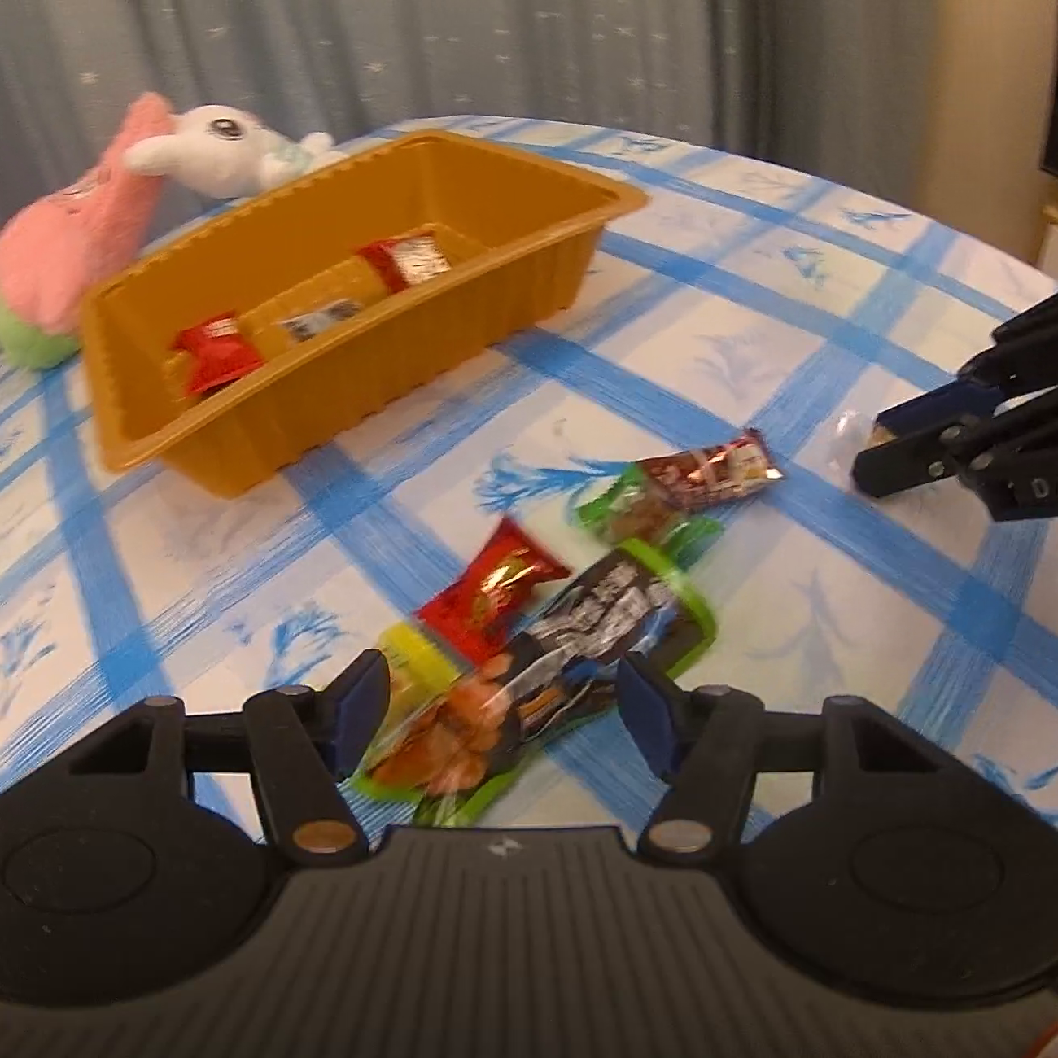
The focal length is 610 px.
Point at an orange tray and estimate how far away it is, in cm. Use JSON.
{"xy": [308, 383], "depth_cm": 23.2}
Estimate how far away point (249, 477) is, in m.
0.253
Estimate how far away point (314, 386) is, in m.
0.235
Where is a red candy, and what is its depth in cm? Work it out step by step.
Location: (476, 611)
Opposite edges: (448, 642), (538, 544)
Apparent span = sqrt((538 - 448)^2 + (642 - 544)^2) = 133 px
Real span ≈ 4.3 cm
Distance from the camera = focal length * real span / apparent span = 610 * 4.3 / 133 = 19.7 cm
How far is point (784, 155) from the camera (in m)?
1.145
